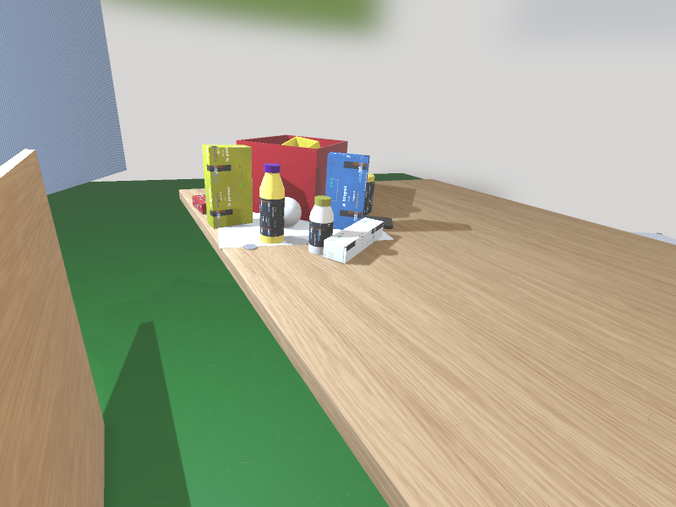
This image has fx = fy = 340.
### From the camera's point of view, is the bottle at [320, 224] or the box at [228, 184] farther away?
the box

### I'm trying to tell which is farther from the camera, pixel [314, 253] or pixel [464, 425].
pixel [314, 253]

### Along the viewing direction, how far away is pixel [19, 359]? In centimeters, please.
around 51.3 centimetres

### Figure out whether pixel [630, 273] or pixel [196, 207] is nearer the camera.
pixel [630, 273]

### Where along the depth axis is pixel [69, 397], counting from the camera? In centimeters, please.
around 77.4 centimetres

